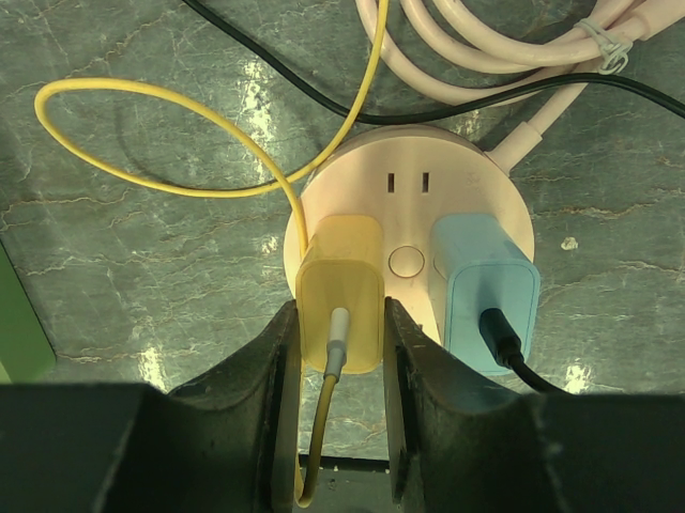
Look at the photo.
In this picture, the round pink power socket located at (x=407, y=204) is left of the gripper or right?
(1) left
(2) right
(2) right
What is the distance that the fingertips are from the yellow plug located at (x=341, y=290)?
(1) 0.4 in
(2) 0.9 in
(2) 0.9 in
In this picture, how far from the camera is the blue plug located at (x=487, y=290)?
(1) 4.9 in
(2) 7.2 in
(1) 4.9 in
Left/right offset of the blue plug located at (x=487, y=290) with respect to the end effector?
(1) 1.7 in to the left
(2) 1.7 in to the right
(2) 1.7 in to the right
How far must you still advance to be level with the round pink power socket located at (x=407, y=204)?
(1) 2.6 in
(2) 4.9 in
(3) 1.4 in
(3) 1.4 in
